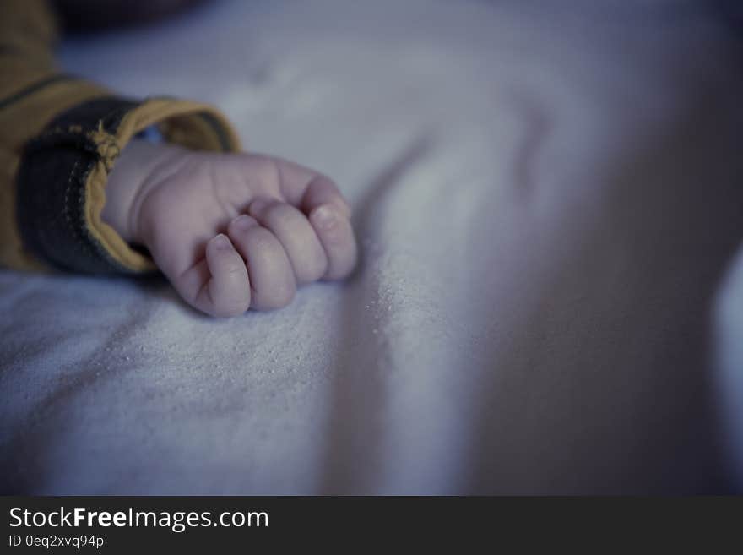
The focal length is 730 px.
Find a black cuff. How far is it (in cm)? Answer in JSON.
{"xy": [67, 187], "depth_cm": 19.8}
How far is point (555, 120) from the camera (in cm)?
24.8
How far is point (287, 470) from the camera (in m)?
0.158
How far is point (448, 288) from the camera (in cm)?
19.1
